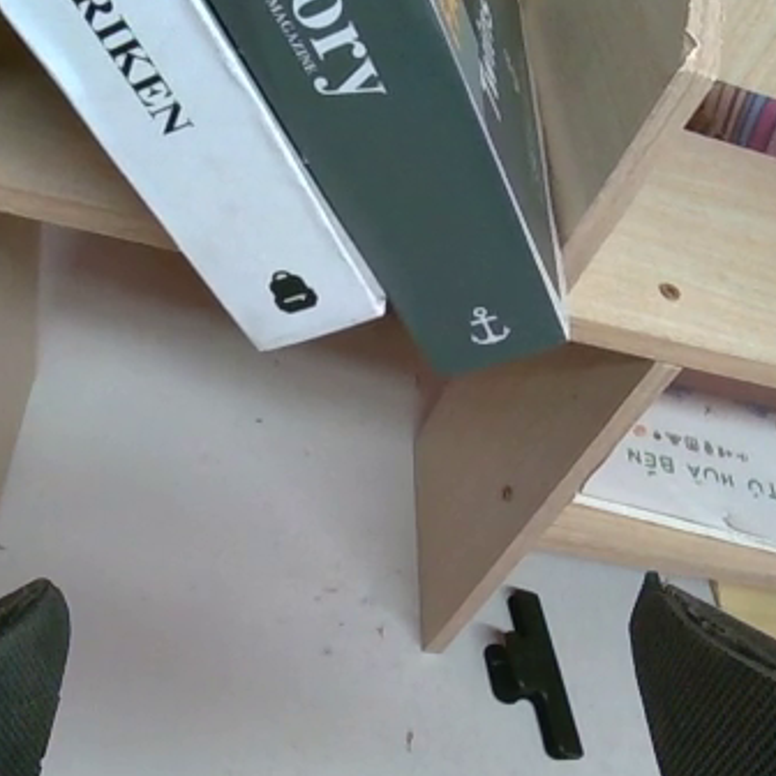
i need the depth for the dark grey hardback book located at (382, 47)
A rough figure will do.
About 18 centimetres.
